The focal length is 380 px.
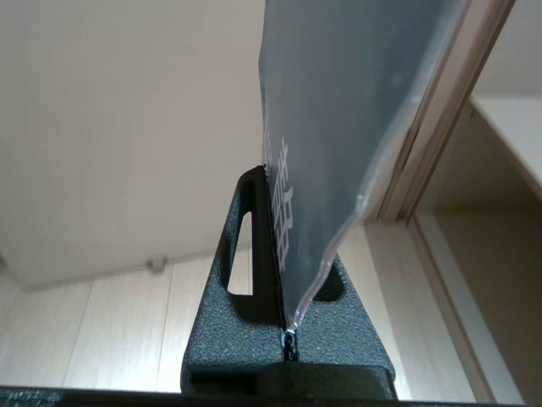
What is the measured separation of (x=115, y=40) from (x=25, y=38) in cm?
12.4

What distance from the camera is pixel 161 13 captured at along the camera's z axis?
54.0 centimetres

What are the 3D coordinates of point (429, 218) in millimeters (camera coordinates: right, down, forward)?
(398, 39, 1008)

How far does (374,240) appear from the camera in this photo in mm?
1020

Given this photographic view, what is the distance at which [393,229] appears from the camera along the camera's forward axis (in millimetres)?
1045

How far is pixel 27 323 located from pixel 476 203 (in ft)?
3.64

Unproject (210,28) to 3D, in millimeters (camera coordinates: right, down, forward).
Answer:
(-94, -268, 577)

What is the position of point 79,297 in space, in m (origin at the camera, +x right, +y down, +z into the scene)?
(-0.456, 0.225, 0.867)

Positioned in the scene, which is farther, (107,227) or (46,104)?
(107,227)

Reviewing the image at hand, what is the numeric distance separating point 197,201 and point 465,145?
58.5 cm

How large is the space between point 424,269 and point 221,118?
0.62 m

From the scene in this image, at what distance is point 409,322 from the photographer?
89.4 centimetres

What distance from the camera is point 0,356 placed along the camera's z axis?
767mm

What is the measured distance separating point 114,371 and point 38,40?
0.63 m

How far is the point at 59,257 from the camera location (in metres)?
0.82

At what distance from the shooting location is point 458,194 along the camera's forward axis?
0.97 meters

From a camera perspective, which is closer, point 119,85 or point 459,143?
point 119,85

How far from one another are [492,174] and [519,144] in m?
0.27

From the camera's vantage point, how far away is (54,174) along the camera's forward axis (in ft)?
2.20

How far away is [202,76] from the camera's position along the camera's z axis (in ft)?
2.06

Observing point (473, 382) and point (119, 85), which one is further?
point (473, 382)
